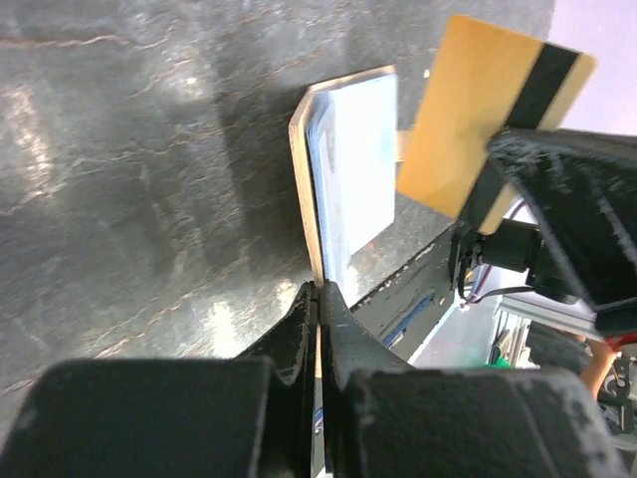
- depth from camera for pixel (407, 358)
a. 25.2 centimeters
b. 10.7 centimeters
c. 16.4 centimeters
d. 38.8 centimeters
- d.
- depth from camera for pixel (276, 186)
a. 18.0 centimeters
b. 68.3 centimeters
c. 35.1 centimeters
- a.
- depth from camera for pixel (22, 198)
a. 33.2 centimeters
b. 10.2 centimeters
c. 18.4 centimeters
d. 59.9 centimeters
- b.
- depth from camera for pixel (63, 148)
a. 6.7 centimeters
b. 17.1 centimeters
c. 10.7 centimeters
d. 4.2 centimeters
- c.
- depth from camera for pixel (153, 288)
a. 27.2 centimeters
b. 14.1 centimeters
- b.
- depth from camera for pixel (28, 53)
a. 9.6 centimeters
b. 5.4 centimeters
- a.
